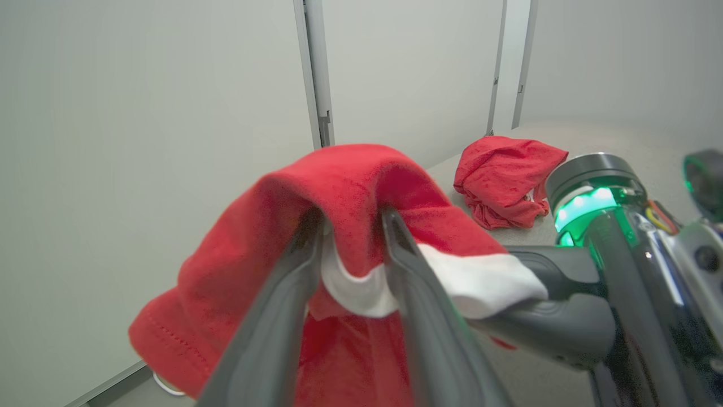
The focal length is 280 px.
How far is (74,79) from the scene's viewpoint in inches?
15.96

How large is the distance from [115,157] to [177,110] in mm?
135

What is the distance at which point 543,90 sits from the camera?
1176 millimetres

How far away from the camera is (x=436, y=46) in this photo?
988 mm

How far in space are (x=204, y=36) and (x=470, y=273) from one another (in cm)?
63.1

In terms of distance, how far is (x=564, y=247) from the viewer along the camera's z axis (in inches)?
4.22

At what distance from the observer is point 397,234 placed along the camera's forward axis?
0.085 metres

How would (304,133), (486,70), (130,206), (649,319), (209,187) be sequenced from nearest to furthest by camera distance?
(649,319), (130,206), (209,187), (304,133), (486,70)

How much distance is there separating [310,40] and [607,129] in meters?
1.007

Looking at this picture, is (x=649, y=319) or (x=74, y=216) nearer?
(x=649, y=319)

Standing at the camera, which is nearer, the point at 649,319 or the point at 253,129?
the point at 649,319

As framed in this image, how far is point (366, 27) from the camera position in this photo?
0.759m

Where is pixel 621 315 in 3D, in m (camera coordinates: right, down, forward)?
(0.084, 0.039, 0.085)

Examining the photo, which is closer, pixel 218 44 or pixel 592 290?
pixel 592 290

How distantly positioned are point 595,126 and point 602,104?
14.4 cm

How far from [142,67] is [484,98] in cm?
136.6

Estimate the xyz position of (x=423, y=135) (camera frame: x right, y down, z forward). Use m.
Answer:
(0.251, -0.236, 1.104)

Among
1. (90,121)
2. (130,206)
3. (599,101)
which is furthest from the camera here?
(599,101)

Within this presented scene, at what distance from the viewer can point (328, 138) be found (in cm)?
78.9

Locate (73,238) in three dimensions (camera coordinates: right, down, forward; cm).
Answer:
(-50.4, 7.8, 45.8)

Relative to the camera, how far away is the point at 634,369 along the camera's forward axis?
7.6cm

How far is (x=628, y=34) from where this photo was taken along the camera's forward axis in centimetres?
87.4
